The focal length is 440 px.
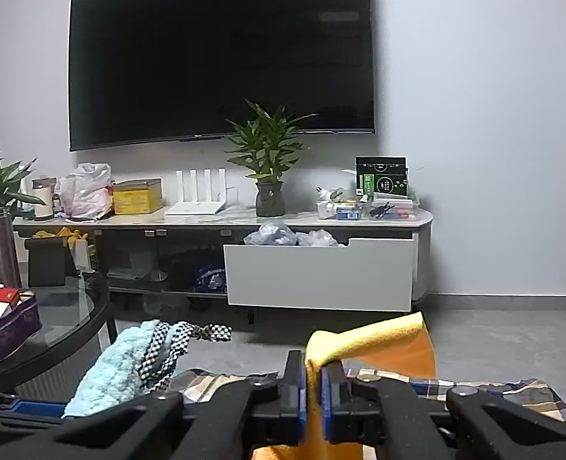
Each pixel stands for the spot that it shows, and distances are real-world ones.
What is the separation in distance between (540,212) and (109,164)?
1865 millimetres

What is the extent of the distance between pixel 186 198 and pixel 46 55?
115.2cm

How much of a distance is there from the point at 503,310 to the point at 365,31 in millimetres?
1225

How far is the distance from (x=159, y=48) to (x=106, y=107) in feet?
1.17

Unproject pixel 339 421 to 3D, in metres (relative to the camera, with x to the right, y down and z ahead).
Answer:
(0.012, 0.042, 0.089)

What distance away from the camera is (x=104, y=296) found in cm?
80.6

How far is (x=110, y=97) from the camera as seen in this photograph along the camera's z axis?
5.838 ft

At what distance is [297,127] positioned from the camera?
1602 millimetres

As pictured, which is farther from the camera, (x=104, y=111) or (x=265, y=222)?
(x=104, y=111)

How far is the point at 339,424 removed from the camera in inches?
3.51

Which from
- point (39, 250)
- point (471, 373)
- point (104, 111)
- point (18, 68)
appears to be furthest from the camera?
point (18, 68)

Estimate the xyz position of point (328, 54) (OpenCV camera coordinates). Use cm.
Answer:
(16.2, -65.6, 153.8)

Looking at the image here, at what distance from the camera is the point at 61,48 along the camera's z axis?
1.88 metres

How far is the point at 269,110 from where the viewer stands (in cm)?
162.4

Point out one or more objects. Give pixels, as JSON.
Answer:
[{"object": "yellow cloth", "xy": [385, 343]}]

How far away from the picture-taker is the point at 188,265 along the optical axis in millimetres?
1598

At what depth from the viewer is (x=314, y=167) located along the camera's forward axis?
5.566 ft

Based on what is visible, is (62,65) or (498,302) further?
(62,65)
